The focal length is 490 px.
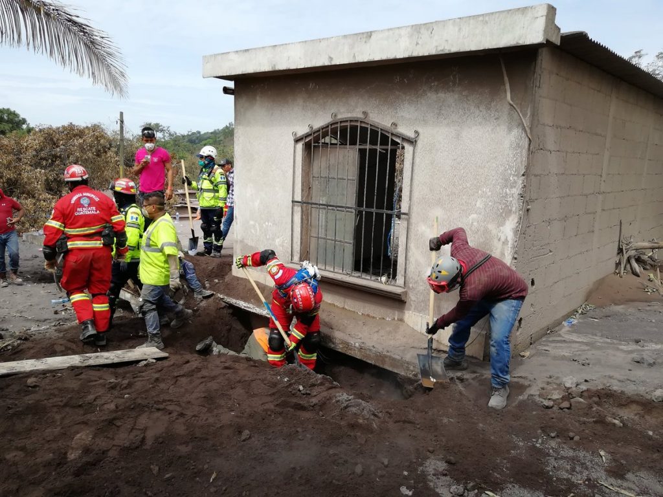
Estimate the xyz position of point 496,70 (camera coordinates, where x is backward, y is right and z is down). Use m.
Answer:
(-4.69, 1.59, -1.72)

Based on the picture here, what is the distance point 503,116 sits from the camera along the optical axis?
15.4ft

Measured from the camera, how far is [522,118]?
455 centimetres

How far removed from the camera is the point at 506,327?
4383mm

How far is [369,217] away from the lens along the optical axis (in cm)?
755

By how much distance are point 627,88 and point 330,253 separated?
15.1 ft

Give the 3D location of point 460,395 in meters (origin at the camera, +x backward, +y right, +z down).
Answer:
(-4.52, 1.20, 1.37)

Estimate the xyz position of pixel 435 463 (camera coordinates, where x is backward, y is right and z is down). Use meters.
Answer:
(-3.50, 0.75, 1.55)

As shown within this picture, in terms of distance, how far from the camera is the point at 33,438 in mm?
3498

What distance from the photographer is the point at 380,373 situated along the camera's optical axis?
18.5 ft

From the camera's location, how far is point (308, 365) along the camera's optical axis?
19.1 feet

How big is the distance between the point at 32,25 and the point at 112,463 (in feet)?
13.3

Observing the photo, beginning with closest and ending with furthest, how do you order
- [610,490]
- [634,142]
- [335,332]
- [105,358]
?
[610,490] < [105,358] < [335,332] < [634,142]

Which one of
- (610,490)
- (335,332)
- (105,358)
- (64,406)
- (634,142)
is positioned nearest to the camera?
(610,490)

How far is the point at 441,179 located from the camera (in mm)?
5223

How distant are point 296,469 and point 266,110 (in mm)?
5015

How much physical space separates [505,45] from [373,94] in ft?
5.66

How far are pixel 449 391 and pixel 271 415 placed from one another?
5.59 ft

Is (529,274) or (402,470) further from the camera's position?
(529,274)

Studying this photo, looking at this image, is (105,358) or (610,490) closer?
(610,490)

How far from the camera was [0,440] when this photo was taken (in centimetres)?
344

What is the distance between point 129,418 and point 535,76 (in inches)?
180

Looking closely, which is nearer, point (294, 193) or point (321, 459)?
point (321, 459)
